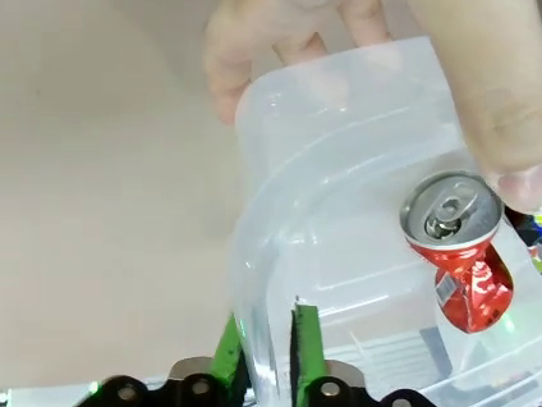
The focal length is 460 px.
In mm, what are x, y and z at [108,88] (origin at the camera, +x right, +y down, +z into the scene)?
(-109, -78, 295)

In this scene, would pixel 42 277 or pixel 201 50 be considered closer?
pixel 201 50

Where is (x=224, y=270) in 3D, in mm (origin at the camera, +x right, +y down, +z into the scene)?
(-42, 61, 414)

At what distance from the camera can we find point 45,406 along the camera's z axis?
553mm

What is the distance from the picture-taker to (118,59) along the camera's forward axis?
11.22 inches

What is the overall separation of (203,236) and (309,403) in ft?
0.94

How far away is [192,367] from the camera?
122 mm

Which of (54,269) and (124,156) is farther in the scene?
(54,269)

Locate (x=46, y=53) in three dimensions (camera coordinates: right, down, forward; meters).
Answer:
(-0.146, -0.100, 0.269)

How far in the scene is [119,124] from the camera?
0.31 meters

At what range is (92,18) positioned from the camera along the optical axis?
0.27 metres

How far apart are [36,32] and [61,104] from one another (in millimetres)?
54

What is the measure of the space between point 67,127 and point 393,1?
24.7 cm

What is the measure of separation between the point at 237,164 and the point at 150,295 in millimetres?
155

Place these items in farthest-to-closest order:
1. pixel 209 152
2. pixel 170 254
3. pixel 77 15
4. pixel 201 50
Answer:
pixel 170 254, pixel 209 152, pixel 201 50, pixel 77 15

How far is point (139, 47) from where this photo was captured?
0.932 feet

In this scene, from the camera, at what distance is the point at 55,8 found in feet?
0.83

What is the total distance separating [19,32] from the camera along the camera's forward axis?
25.7 cm

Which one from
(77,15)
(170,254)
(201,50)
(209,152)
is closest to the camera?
(77,15)

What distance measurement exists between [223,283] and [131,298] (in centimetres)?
8.8

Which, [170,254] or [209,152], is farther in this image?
[170,254]

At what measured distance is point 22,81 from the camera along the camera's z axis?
27.5 centimetres

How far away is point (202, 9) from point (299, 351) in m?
0.23
